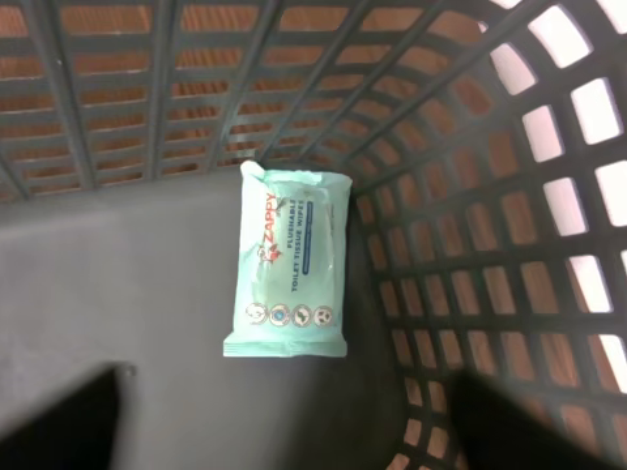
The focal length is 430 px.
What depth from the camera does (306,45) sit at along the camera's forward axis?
173mm

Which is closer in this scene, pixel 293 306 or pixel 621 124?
pixel 621 124

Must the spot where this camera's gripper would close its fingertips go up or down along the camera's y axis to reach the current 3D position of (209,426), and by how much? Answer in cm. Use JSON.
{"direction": "down", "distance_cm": 8.9}

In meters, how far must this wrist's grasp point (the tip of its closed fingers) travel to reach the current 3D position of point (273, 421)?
0.21

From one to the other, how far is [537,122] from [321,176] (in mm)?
146

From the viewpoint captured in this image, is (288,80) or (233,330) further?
(233,330)

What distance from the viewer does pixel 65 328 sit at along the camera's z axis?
24.4 cm

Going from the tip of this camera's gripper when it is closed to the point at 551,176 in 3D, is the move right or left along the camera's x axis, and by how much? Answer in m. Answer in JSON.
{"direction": "right", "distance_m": 0.114}

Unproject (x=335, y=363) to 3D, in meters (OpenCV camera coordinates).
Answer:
(0.015, 0.092, 0.306)

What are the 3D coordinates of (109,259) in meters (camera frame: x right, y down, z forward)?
(-0.129, 0.015, 0.258)

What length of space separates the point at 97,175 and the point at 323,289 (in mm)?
159

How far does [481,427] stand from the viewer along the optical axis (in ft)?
0.24

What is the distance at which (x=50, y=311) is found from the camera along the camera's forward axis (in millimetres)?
242

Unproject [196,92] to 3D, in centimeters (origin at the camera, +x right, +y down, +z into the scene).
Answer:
(-5.1, -6.3, 18.2)

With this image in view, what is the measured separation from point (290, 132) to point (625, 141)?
0.532 feet

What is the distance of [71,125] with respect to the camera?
17.7 centimetres

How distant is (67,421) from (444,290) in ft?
0.77

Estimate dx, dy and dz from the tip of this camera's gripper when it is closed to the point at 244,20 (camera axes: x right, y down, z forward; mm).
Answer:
(-16, -110, 53)

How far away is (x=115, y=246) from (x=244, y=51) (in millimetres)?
159

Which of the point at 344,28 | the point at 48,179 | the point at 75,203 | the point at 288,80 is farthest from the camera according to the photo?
the point at 75,203

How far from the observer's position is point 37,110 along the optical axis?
158 mm

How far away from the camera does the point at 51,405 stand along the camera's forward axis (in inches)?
9.26

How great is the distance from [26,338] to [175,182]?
0.13 meters

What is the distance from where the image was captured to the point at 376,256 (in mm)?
316

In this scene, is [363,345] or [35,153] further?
[363,345]

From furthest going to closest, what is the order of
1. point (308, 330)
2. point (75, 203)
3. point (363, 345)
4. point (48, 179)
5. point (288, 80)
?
point (363, 345) → point (308, 330) → point (75, 203) → point (48, 179) → point (288, 80)

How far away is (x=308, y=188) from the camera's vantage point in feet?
0.98
